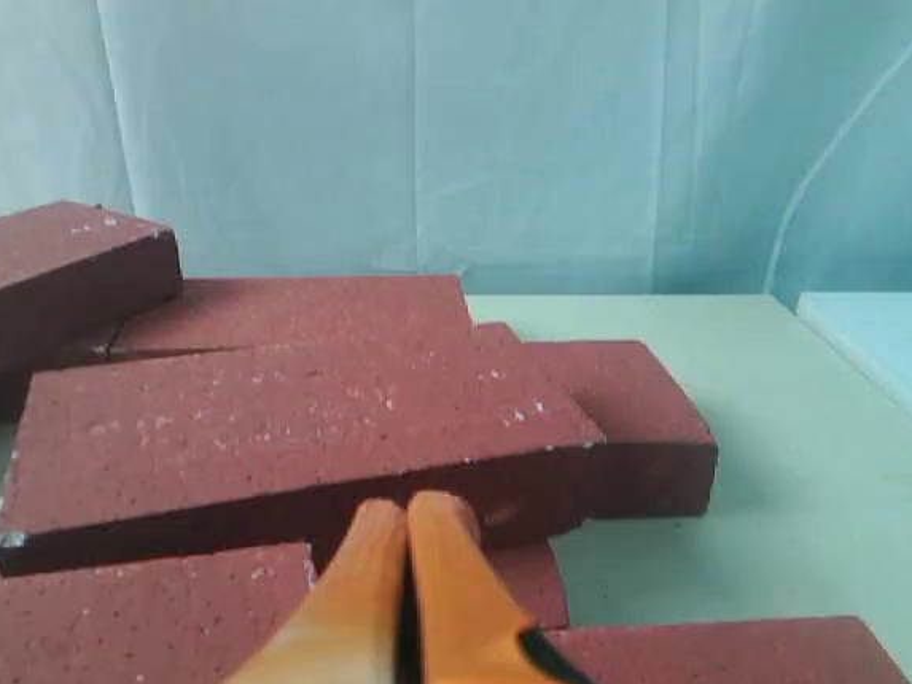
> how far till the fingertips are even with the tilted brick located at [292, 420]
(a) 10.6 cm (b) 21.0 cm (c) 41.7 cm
b
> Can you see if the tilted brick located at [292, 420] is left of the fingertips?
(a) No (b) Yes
b
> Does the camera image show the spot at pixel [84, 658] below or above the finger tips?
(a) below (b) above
a
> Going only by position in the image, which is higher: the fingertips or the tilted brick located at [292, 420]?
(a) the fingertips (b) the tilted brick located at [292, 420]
b
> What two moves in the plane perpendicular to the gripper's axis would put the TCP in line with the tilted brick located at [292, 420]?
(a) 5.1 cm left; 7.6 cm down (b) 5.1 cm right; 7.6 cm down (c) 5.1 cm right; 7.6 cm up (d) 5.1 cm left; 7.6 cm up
a
